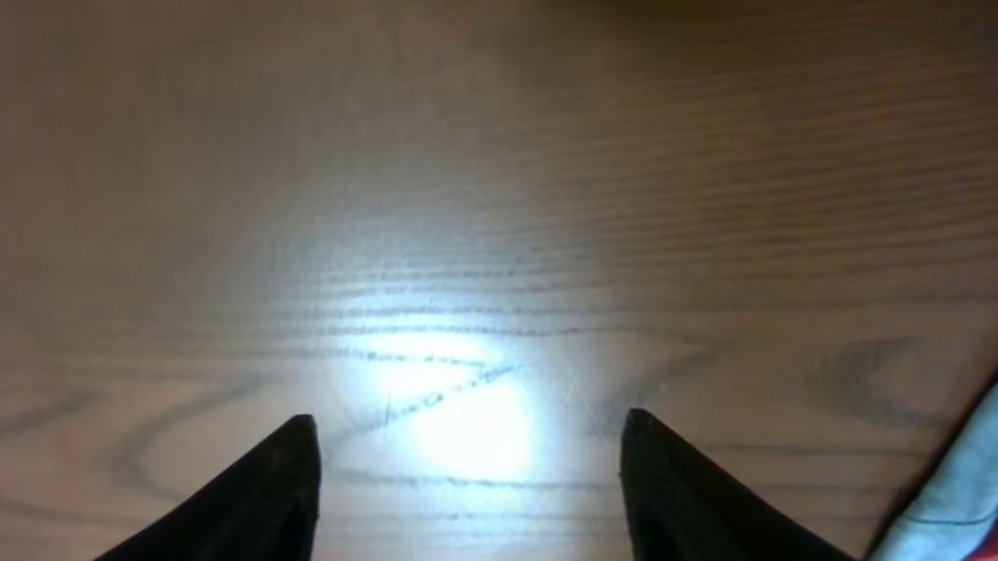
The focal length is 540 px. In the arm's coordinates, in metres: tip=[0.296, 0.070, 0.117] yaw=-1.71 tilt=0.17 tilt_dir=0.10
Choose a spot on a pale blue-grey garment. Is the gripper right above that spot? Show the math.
Pale blue-grey garment: at (940, 530)
Where the gripper would land: (481, 262)
Error right in the picture ≈ 0.197 m
Error up in the picture ≈ -0.112 m
Picture right, in the arm's axes = (cos(yaw), sin(yaw)) = (cos(-1.71), sin(-1.71)) = (-0.139, -0.990)
Picture up, in the arm's axes = (-sin(yaw), cos(yaw)) = (0.990, -0.139)
Move = error right × picture right + error up × picture up = 0.197 × (-0.139, -0.990) + (-0.112) × (0.990, -0.139) = (-0.138, -0.179) m
Goal = tip + move = (0.296, 0.070) + (-0.138, -0.179) = (0.158, -0.109) m
Distance to move = √((-0.138)² + (-0.179)²) = 0.226 m
Lined up (within 0.02 m)? 0.226 ≥ 0.02, so no
